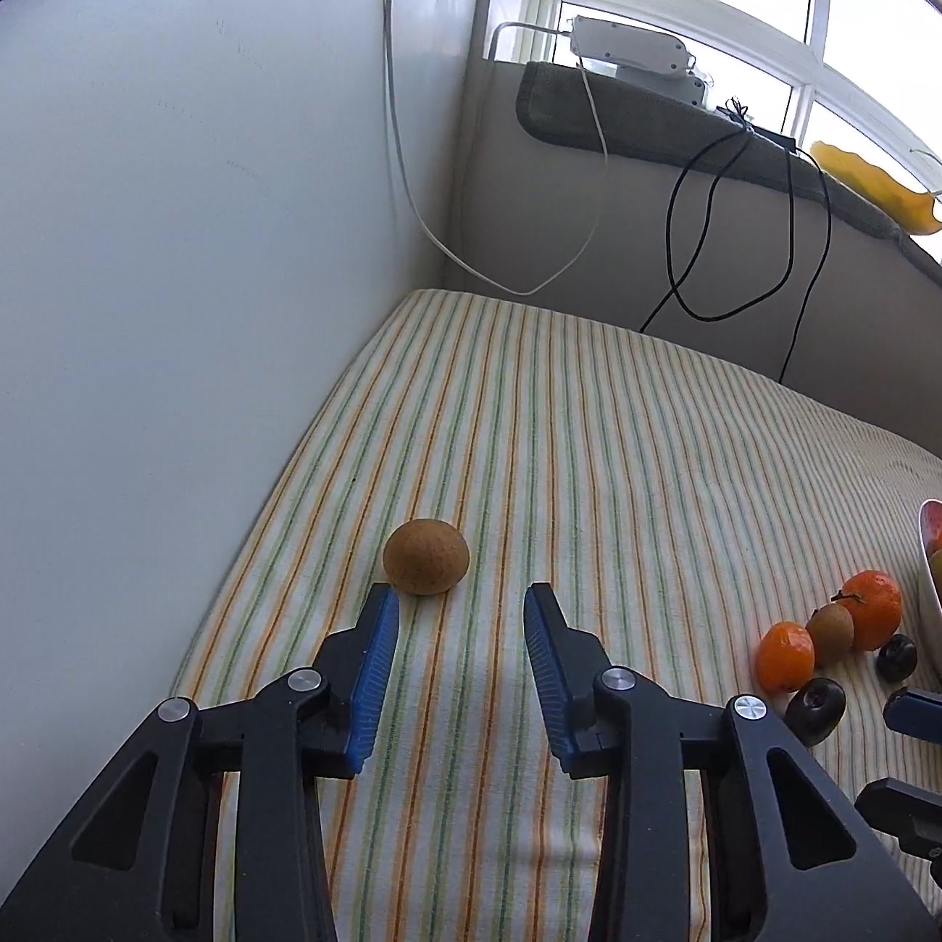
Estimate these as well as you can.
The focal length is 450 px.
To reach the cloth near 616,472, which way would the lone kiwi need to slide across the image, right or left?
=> right
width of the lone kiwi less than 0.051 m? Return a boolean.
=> True
